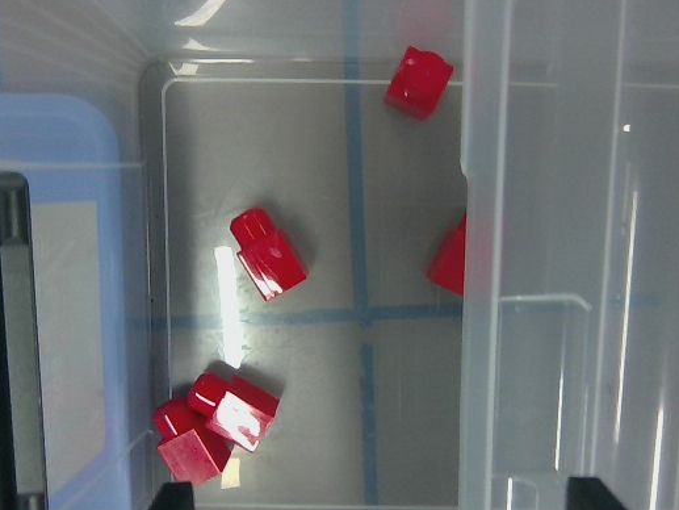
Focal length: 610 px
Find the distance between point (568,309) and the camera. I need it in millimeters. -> Approx. 424 mm
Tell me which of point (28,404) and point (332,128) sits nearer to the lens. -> Point (28,404)
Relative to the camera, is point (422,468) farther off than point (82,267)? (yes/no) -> Yes
